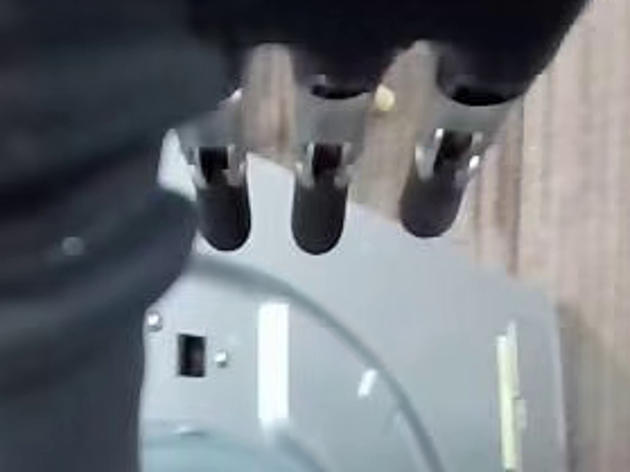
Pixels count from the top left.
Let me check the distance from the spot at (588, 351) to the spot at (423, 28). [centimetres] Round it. 57 centimetres
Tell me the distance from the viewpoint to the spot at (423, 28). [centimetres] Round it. 7 centimetres
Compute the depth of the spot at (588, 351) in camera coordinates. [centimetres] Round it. 58 centimetres
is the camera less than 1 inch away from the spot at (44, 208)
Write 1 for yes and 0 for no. 0
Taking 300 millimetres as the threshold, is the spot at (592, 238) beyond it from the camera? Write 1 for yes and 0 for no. 1
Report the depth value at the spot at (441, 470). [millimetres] 373 millimetres
